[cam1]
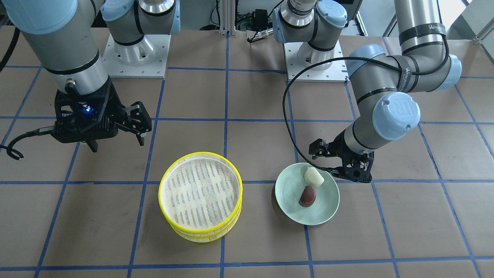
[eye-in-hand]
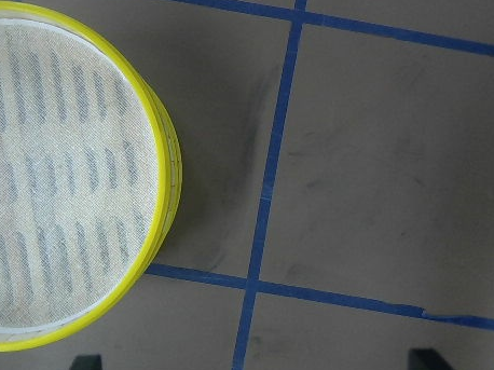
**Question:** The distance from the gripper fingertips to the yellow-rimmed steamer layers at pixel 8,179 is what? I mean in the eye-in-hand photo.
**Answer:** 10 inches

